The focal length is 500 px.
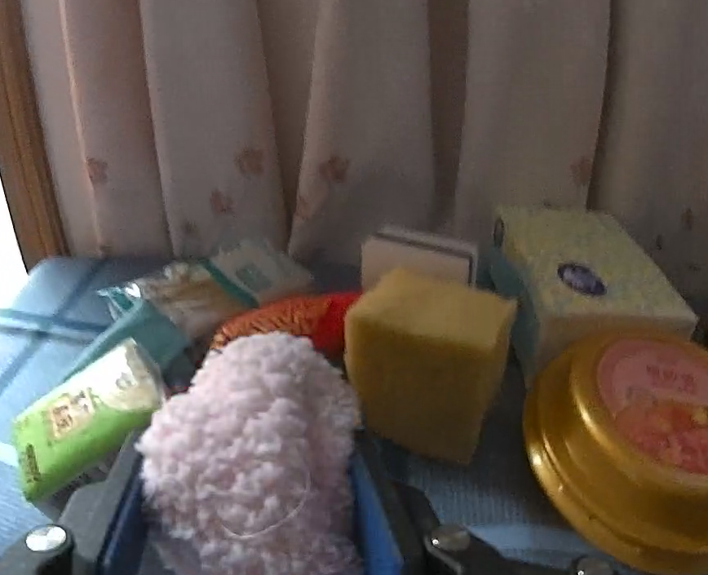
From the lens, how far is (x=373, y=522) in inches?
3.58

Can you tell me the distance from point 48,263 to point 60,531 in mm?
332

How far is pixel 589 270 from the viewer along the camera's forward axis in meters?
0.25

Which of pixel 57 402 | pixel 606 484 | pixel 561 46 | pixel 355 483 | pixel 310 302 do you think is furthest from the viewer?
pixel 561 46

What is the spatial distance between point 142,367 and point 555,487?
0.16m

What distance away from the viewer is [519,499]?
19.0 centimetres

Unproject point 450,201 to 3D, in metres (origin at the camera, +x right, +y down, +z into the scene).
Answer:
(0.068, -0.058, 0.337)

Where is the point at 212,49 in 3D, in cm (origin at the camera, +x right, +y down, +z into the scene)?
(-7.7, -14.2, 26.1)

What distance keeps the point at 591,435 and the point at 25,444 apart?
0.21 metres

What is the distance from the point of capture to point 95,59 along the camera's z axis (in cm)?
25.3

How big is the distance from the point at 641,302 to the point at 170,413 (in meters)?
0.23

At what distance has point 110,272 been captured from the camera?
32.6 centimetres

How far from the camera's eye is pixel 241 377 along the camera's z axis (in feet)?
0.38

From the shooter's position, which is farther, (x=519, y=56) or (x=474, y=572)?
(x=519, y=56)

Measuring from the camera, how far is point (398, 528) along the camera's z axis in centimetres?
8.4

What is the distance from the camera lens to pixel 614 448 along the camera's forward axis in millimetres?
145

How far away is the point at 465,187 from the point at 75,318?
0.27m

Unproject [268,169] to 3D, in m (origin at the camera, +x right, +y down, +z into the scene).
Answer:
(-0.054, -0.078, 0.318)

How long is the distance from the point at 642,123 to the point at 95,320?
1.263 feet

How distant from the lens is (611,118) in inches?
11.57

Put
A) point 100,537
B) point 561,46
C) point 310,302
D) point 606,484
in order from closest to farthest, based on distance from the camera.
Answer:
1. point 100,537
2. point 606,484
3. point 310,302
4. point 561,46

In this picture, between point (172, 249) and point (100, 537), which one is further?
point (172, 249)

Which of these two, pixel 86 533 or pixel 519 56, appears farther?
pixel 519 56
